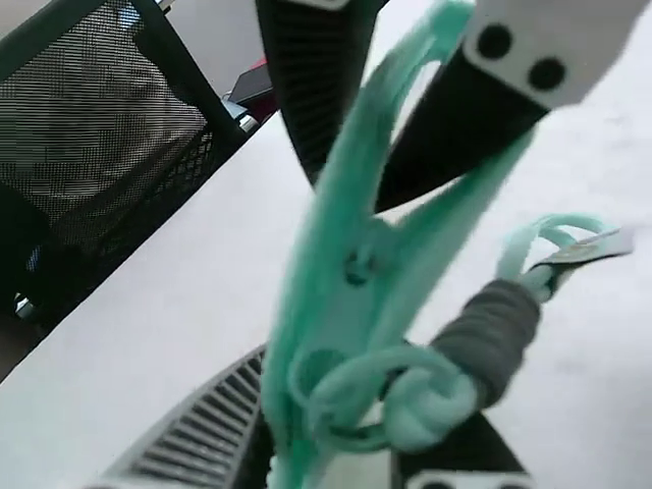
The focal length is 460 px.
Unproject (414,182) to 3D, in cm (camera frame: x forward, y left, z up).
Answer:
(12.3, -2.3, 1.7)

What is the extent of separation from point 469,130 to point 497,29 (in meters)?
0.023

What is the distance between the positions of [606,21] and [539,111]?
0.018 meters

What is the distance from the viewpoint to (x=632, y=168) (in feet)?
0.855

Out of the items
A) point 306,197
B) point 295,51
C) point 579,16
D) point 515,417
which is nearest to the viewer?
point 579,16

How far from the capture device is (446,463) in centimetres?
8.1

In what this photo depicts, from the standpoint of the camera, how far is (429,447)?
0.279 feet

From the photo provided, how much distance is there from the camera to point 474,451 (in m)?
0.082

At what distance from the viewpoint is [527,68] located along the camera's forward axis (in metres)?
0.077

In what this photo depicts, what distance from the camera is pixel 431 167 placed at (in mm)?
116

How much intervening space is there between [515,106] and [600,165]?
0.228 metres

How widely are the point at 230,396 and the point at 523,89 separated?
0.083 metres

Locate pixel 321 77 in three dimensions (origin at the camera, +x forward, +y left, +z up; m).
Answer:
(0.107, 0.002, 0.039)

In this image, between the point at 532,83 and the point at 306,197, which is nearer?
the point at 532,83

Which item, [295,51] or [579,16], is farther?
[295,51]

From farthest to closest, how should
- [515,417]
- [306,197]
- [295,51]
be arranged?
[306,197] > [515,417] > [295,51]

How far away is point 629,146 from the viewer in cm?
27.0

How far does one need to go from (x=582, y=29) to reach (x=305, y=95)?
0.198 feet

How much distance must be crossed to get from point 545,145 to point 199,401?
0.933 feet

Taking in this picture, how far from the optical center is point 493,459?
3.13 inches

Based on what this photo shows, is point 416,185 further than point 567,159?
No

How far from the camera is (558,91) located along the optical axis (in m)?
0.077

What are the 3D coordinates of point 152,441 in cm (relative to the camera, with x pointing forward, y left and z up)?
(8.4, 3.2, -3.6)
